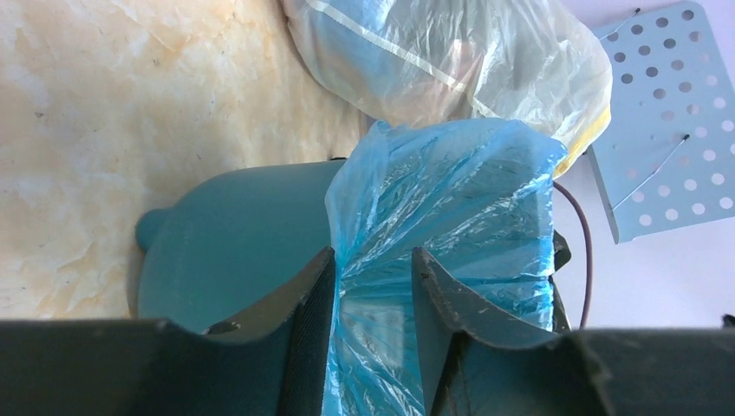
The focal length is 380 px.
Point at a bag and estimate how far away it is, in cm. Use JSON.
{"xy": [430, 62], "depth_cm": 46.3}
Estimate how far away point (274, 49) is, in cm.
45.8
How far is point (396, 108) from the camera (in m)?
0.522
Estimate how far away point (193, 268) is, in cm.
24.0
